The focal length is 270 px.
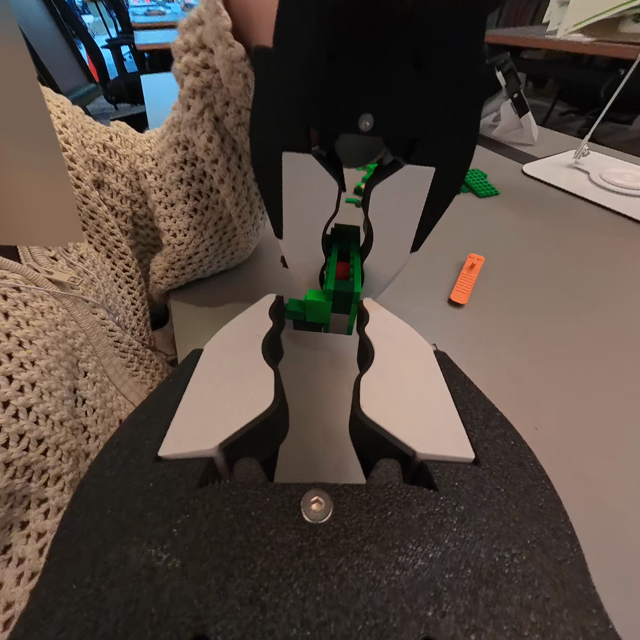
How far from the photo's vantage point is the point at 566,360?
21.3cm

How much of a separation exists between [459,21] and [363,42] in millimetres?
31

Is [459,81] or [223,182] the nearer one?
[459,81]

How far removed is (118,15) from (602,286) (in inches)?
173.48

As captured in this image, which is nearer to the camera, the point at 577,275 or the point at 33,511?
the point at 33,511

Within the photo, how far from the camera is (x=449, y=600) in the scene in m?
0.04

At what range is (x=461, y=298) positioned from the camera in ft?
0.82

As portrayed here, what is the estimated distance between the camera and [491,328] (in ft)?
0.77

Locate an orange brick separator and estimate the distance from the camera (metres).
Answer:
(465, 284), 0.264 metres

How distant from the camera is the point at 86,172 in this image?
0.23m

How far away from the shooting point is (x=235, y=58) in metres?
0.14

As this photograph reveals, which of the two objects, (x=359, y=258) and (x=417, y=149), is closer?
(x=417, y=149)

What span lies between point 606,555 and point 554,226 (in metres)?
0.34

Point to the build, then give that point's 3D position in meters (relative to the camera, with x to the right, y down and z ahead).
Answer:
(341, 304), at (0.010, -0.007, 0.132)

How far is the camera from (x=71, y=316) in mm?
188

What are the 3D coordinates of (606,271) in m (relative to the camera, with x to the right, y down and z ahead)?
(0.297, -0.050, 0.278)

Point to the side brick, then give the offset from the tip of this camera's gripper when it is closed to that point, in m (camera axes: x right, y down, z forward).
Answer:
[317, 301], offset (-0.001, 0.001, -0.012)

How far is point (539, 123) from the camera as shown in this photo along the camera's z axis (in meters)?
2.58

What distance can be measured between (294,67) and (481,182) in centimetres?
40.0

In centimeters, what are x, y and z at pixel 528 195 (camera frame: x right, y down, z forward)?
(29.7, -17.8, 38.2)
